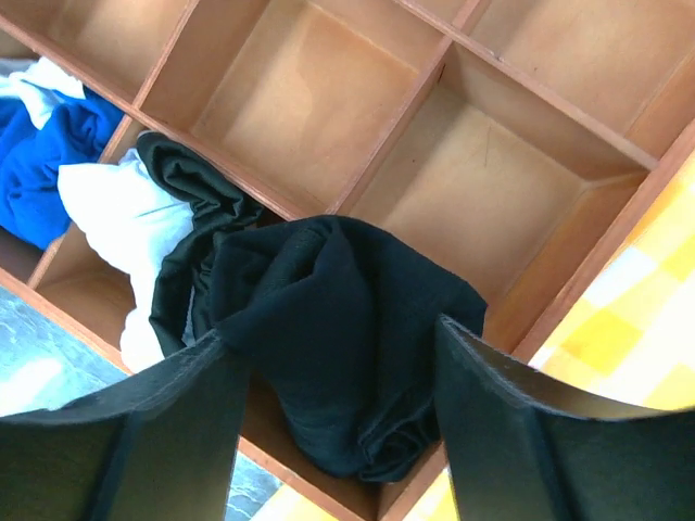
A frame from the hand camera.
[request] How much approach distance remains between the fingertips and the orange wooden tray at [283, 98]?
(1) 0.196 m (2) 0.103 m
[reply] 2
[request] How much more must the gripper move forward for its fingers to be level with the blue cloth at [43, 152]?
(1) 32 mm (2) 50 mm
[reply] 2
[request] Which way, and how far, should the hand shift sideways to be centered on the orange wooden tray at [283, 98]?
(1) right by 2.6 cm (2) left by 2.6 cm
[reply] 2
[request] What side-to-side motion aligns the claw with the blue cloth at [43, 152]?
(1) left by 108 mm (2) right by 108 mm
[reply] 1
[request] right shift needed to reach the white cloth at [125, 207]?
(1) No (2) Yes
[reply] 1
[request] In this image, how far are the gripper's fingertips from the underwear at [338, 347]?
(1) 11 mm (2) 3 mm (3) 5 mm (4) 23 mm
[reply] 4
